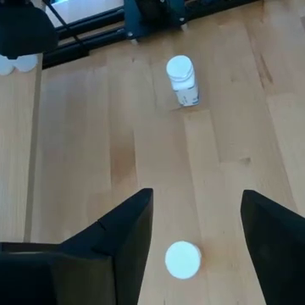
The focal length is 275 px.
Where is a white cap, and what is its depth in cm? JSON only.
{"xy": [180, 259], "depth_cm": 34.3}
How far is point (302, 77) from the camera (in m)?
0.451
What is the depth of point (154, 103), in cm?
50.6
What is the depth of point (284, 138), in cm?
42.5
